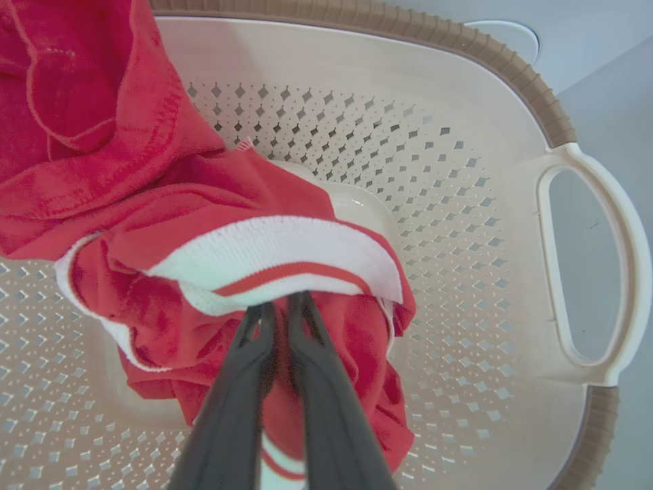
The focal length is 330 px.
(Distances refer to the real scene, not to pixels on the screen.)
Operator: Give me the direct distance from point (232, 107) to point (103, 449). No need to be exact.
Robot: 8 inches
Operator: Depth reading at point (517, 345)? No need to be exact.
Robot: 7 inches
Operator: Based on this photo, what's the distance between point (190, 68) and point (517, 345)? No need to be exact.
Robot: 9 inches
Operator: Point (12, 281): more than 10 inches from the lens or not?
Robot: No
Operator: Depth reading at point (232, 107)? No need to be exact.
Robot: 8 inches
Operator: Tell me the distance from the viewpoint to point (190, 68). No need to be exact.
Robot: 7 inches
